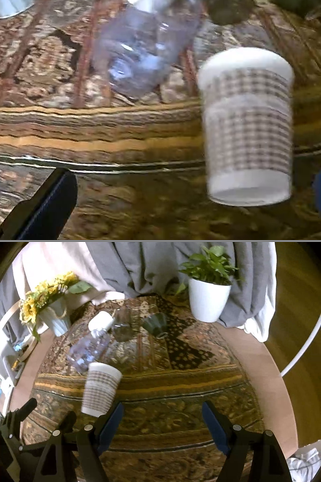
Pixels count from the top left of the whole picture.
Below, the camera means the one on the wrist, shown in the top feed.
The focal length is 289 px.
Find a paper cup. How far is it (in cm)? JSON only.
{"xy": [246, 124], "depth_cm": 17.5}
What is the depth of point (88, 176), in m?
0.21
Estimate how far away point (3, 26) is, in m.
0.39
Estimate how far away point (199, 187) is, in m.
0.20
